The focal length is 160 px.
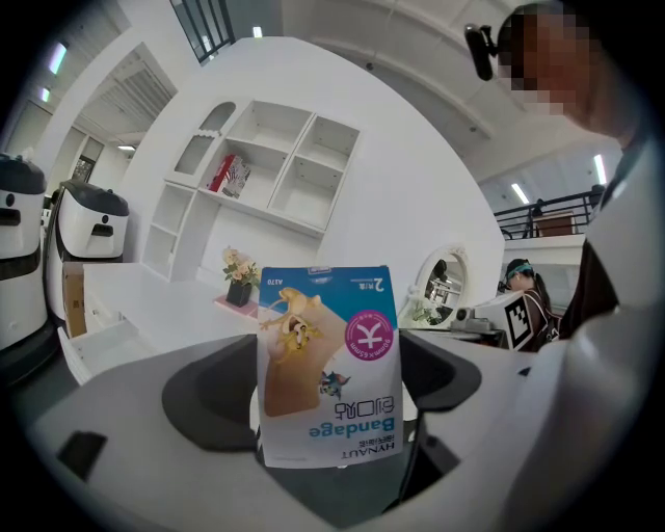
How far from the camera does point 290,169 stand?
0.702 meters

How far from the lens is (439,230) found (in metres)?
1.048

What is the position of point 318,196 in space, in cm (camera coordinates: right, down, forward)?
(-7.8, -40.5, 92.6)

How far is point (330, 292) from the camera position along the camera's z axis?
10.0 centimetres

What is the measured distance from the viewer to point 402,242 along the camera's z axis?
100.9 cm

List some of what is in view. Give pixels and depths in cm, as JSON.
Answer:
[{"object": "box", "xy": [330, 365], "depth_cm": 8.2}]

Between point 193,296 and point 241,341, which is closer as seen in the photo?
point 241,341

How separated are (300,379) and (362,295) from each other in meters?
0.064

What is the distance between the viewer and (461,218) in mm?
1085

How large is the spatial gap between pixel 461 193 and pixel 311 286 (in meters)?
1.663

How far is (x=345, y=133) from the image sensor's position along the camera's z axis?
75.5 centimetres

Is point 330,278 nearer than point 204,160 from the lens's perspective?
Yes

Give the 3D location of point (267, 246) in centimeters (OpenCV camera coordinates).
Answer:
(-38.1, -9.3, 89.9)

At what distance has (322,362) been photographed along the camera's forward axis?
0.272 feet

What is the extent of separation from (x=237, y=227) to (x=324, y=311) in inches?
39.42

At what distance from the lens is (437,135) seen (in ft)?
3.508

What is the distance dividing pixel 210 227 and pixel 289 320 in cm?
106.8
